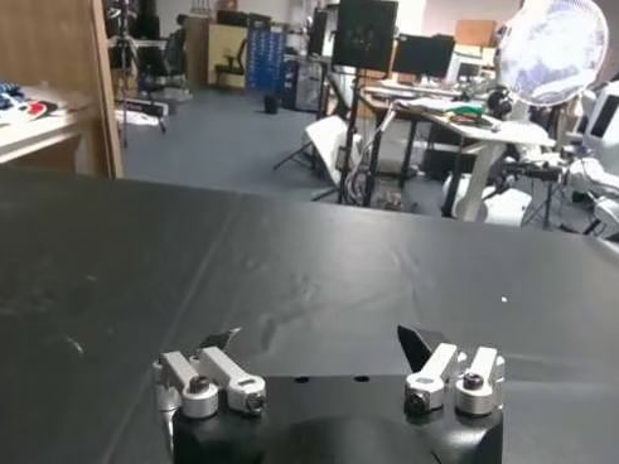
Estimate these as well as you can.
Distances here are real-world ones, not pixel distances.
**Question:** Based on this photo, what's the distance between the spot at (289, 20) and the spot at (330, 130)?
**Answer:** 4.75 metres.

**Question:** what depth is the spot at (560, 207) at
**Answer:** 3.21 metres.

**Question:** Tell me the distance between the spot at (560, 207) and the spot at (129, 320).
**Answer:** 3.54 metres.

**Question:** Guess how far the spot at (129, 320) is from the lens.
**Answer:** 0.38 metres.

